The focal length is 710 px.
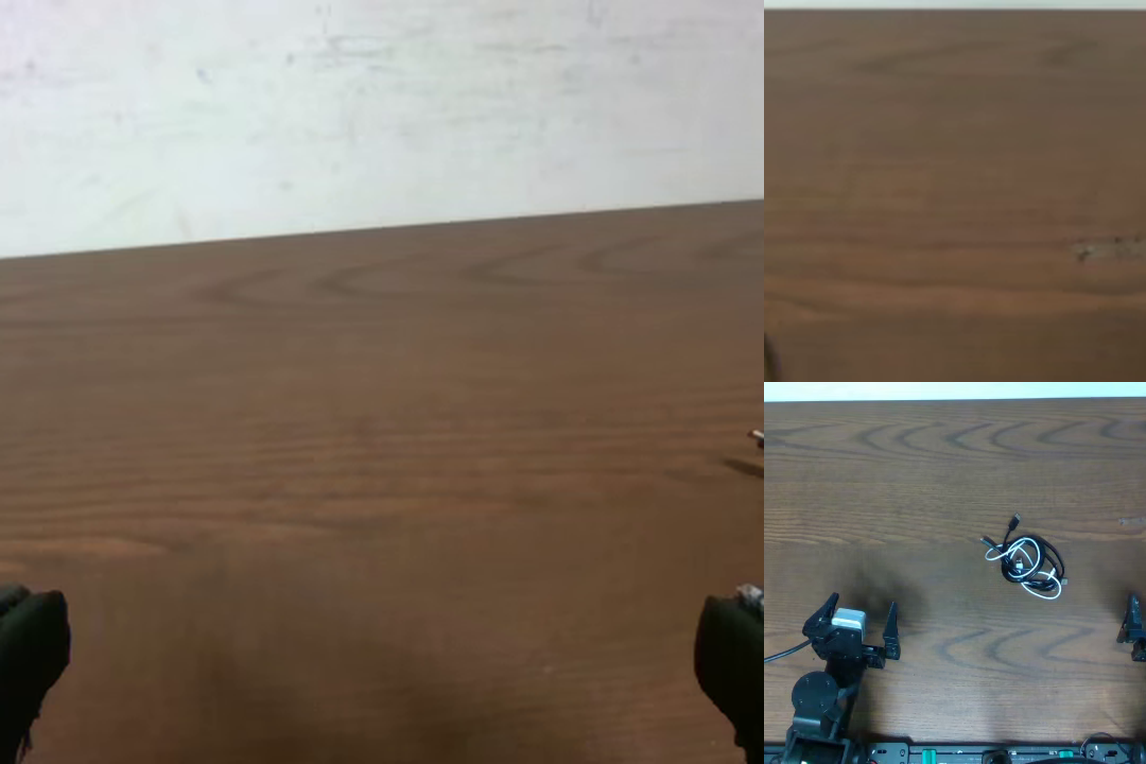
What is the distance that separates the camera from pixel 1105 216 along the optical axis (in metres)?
0.374

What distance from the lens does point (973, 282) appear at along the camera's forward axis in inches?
13.61

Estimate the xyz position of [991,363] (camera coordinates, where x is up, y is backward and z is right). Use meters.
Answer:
(-0.072, -0.307, 0.017)

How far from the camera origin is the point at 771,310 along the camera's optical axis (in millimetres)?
346

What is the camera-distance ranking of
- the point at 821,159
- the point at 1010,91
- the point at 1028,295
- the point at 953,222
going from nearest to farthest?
the point at 1028,295
the point at 953,222
the point at 821,159
the point at 1010,91

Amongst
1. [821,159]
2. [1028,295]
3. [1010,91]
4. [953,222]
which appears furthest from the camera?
[1010,91]

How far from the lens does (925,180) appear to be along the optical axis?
1.358 feet

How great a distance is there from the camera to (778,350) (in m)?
0.327

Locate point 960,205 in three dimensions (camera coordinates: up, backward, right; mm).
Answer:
(-7, -392, 5)

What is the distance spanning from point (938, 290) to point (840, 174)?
0.114 metres

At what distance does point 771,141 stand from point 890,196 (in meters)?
0.098

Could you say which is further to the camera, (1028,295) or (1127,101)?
(1127,101)

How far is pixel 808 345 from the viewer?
32.7 cm

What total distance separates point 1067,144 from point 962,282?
12.7 centimetres

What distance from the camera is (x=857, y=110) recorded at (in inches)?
18.91

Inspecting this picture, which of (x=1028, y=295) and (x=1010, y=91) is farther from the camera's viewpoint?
(x=1010, y=91)

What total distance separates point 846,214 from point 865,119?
3.73 inches

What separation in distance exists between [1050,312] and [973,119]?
17.3 cm

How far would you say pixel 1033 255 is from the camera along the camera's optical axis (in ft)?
1.169

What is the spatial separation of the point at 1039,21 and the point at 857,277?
303mm

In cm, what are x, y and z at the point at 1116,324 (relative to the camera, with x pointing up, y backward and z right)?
(-5.9, -31.5, 7.2)

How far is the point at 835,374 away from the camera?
0.313 meters

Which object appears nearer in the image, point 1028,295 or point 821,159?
point 1028,295
